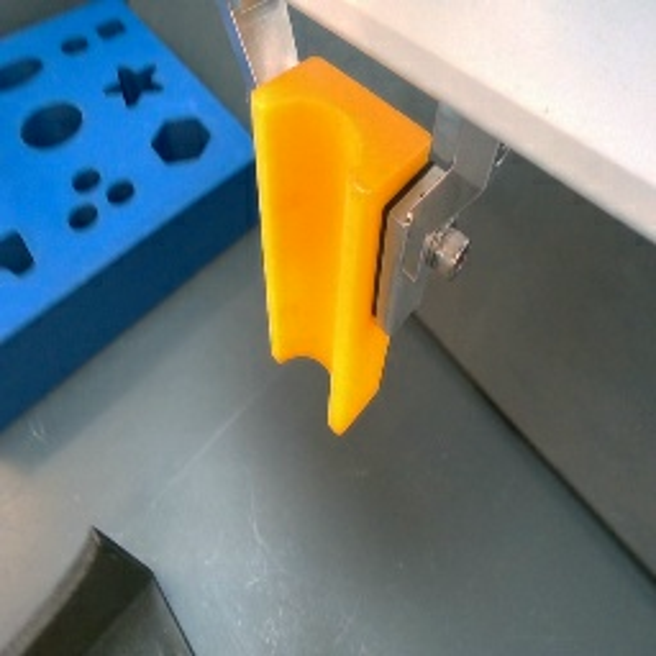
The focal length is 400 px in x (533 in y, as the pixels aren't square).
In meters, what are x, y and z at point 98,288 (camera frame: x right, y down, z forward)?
(-0.138, -0.018, 0.247)

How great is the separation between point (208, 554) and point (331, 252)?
0.157m

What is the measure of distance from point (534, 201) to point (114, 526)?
29.0 centimetres

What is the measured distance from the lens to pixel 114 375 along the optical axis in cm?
26.7

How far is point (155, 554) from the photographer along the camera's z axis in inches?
8.74

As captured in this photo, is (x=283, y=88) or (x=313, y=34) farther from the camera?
(x=313, y=34)

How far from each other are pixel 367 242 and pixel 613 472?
0.705 ft

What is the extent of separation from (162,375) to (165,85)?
0.180 metres

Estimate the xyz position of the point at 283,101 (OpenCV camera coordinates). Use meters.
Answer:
(-0.011, -0.048, 0.113)

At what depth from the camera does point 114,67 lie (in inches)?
12.89

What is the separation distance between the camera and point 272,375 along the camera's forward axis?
0.893 ft

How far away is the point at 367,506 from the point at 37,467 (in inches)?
7.87

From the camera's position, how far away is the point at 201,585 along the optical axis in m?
0.217

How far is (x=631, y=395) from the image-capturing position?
0.732 feet

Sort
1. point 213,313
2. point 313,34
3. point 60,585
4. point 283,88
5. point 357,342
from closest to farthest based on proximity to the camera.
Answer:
point 283,88
point 357,342
point 60,585
point 213,313
point 313,34

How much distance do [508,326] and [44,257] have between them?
0.957 ft

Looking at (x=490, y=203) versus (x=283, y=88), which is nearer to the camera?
(x=283, y=88)

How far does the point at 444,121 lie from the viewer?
3.73 inches

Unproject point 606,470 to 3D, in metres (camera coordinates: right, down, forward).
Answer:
(0.166, 0.062, 0.231)

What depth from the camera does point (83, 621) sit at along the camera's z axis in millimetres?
176

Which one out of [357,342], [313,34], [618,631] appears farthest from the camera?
[313,34]

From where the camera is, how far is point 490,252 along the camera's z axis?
0.260 meters
